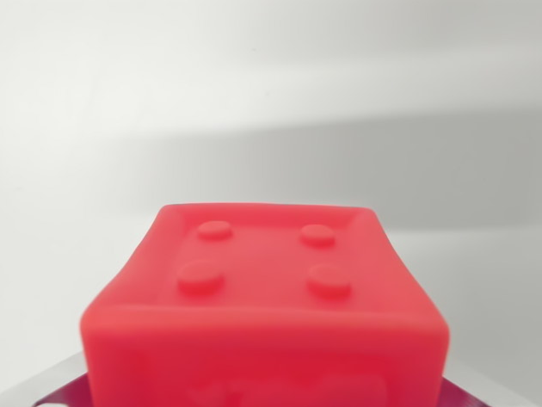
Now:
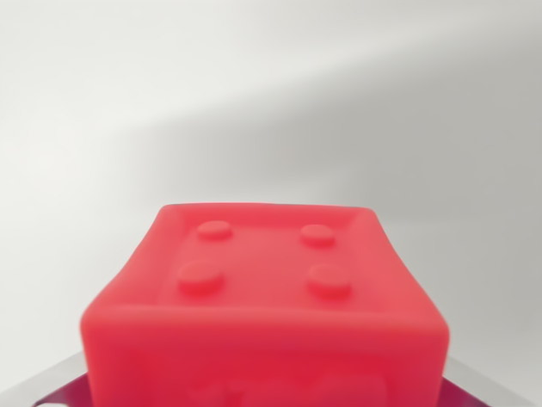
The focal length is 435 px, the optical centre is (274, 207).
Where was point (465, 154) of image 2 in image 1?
out of view
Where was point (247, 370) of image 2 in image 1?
moved
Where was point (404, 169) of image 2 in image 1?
out of view
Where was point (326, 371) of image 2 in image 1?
moved
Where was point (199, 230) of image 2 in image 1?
moved
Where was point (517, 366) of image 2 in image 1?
out of view
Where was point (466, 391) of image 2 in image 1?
on the gripper
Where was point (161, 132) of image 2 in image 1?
[519, 124]
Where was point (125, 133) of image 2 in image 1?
[488, 118]
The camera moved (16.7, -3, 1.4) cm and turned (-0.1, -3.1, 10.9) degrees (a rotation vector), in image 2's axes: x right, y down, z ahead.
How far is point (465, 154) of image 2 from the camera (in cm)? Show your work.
In image 1: out of view, so can't triangulate
Depth by eye ≈ 19.3 cm
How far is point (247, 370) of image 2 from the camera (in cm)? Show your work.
In image 1: it moved, so can't triangulate
Depth by eye ≈ 7.0 cm
